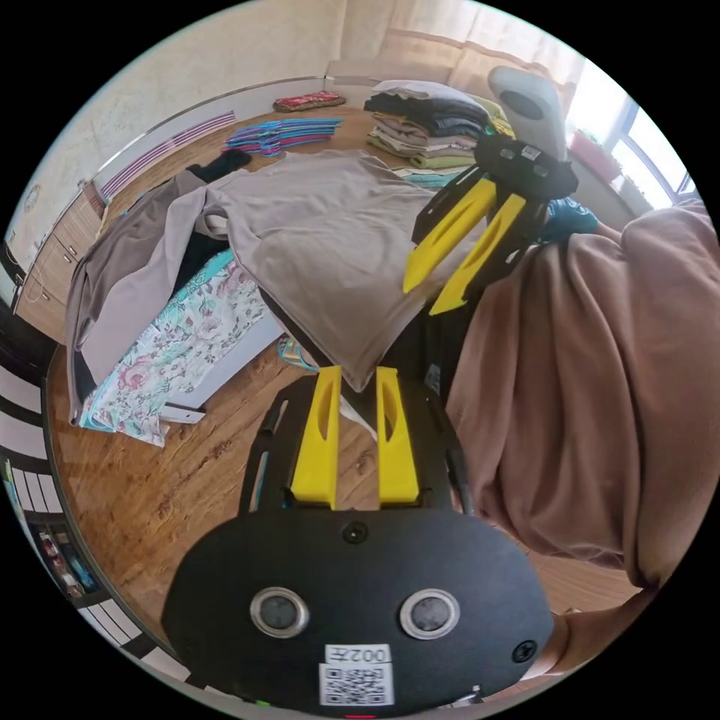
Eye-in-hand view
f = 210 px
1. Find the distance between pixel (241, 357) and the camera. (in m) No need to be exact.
0.69 m, roughly.
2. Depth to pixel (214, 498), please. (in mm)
633 mm, roughly.
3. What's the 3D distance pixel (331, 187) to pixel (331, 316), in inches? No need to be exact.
The distance is about 15 in.
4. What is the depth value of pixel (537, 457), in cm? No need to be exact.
The camera is 12 cm from pixel (537, 457).
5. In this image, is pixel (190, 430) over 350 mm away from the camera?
yes
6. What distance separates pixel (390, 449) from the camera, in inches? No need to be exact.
I'd say 3 in.
